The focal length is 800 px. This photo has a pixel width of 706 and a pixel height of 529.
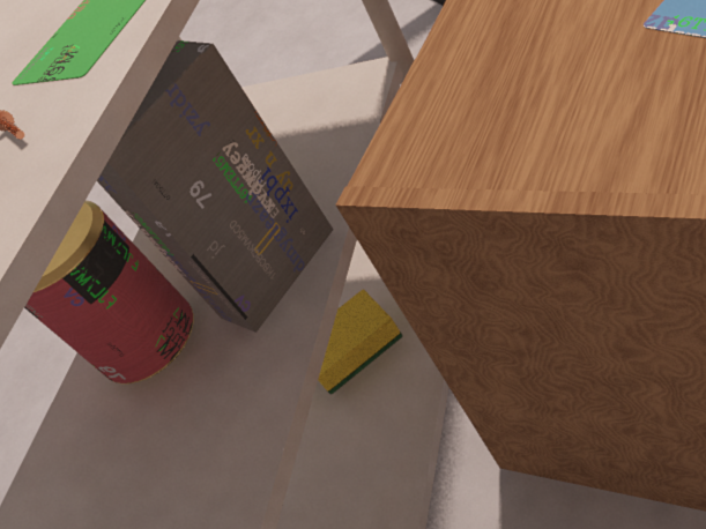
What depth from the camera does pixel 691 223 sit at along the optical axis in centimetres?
33.0

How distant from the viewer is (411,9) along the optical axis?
1149mm

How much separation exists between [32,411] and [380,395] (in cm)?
43.6

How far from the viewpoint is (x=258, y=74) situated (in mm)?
1207

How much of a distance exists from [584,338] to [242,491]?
8.27 inches

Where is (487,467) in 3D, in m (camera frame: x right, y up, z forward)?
(0.109, -0.165, 0.649)

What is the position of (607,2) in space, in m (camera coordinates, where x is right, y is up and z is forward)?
(0.144, 0.148, 0.444)

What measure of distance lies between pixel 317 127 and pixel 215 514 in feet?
1.070

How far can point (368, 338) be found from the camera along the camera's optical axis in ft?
2.398

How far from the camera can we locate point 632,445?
0.517 metres

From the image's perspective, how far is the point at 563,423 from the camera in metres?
0.531

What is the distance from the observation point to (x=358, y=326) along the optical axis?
0.744 m

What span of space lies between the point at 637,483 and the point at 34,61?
471 millimetres

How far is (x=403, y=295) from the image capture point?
0.477 metres
